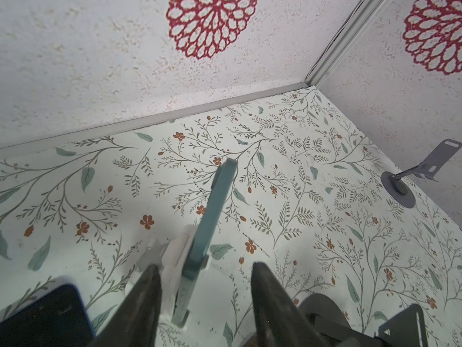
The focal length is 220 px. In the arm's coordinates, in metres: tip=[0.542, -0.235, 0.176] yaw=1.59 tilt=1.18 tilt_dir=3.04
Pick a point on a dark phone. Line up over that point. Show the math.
Dark phone: pixel (52, 322)
Spot straight below the gripper: (207, 276)
Error right in the picture ≈ -0.092 m
Error up in the picture ≈ -0.006 m
Picture right, in the arm's axes = (cos(yaw), sin(yaw)) = (cos(1.59), sin(1.59)) = (-0.019, 1.000)
Picture up, in the arm's axes = (-sin(yaw), cos(yaw)) = (-1.000, -0.019)
Move = error right * picture right + error up * picture up = -0.092 * (-0.019, 1.000) + (-0.006) * (-1.000, -0.019) = (0.008, -0.092) m
Goal = tip + move = (0.542, -0.235) + (0.008, -0.092) = (0.550, -0.327) m
Distance to move = sqrt(0.008^2 + (-0.092)^2) = 0.092 m
Lined up before moving (within 0.02 m)? 0.092 >= 0.02, so no
